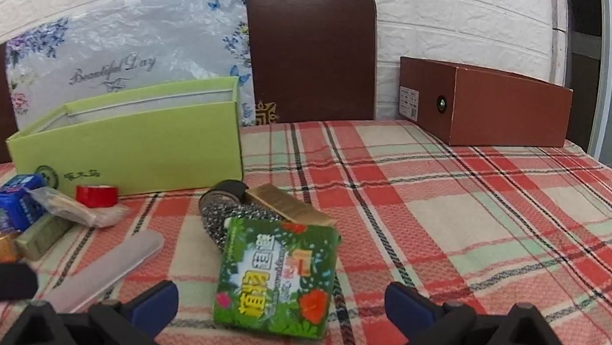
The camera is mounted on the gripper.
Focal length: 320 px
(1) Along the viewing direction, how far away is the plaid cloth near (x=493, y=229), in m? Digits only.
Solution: 0.24
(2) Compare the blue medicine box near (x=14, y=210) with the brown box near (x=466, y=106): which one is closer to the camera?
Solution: blue medicine box
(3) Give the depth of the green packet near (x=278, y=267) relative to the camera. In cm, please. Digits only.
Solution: 17
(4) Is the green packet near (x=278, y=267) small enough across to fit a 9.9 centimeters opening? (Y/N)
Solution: Y.
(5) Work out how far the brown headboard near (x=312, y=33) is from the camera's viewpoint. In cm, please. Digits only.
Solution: 46
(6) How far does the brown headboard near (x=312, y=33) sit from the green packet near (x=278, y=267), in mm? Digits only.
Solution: 425
